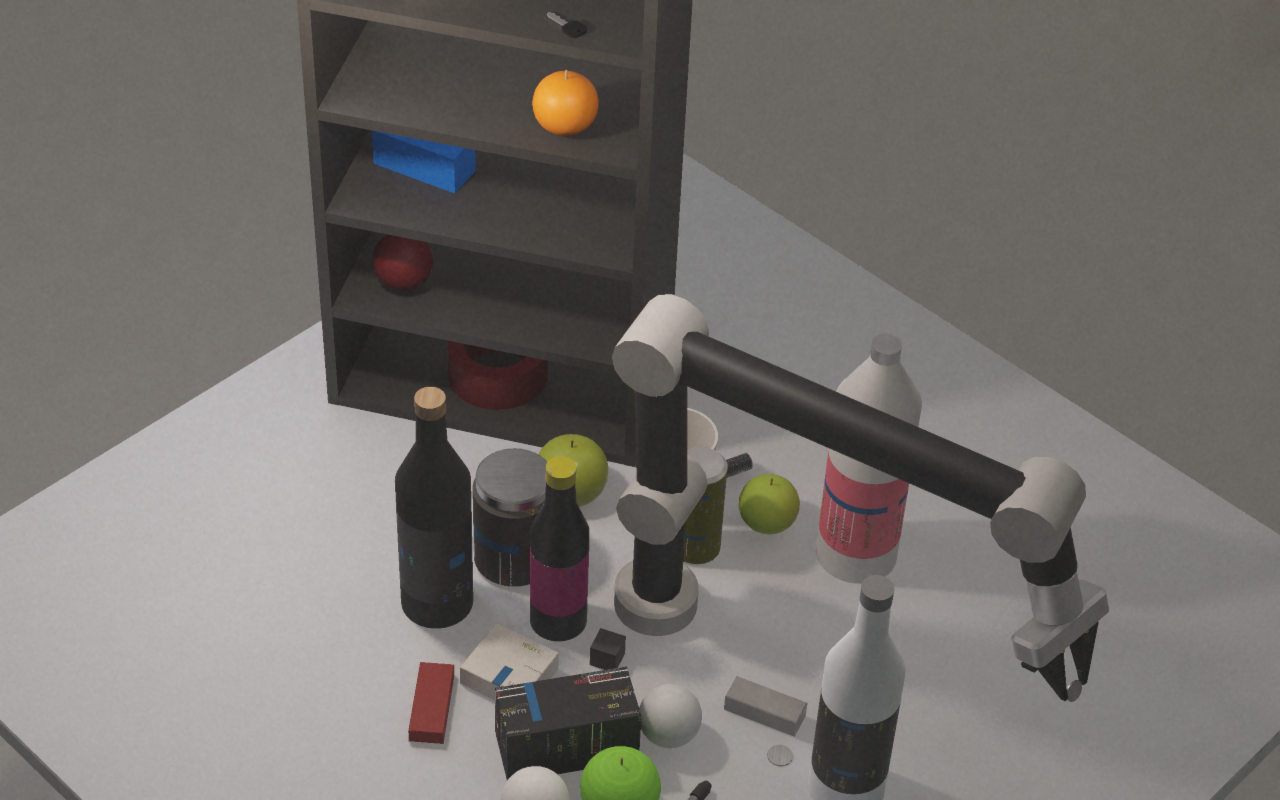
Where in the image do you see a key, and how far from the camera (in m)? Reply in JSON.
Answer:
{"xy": [570, 26], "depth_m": 2.362}

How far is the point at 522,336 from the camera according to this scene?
2.65 m

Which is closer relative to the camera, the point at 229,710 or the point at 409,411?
the point at 229,710

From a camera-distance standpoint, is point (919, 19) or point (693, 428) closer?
point (693, 428)

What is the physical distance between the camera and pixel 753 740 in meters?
2.46

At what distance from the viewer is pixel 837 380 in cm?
283.5

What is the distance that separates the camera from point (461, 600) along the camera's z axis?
8.321 ft

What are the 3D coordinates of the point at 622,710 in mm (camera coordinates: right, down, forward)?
(-17, 303, 2390)

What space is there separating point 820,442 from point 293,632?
621mm

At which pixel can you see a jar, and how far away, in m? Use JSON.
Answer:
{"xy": [506, 513], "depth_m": 2.512}

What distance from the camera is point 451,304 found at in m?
2.68

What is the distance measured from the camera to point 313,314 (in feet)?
13.59

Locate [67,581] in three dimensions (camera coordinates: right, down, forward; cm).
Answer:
(-60.2, 19.1, 257.8)

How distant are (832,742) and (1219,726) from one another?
0.44 meters

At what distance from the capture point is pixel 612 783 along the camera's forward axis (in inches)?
91.93

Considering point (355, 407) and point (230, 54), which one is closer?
point (355, 407)

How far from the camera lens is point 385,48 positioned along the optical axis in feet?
8.39

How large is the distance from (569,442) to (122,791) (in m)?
0.60

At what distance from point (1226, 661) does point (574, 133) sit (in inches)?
34.35
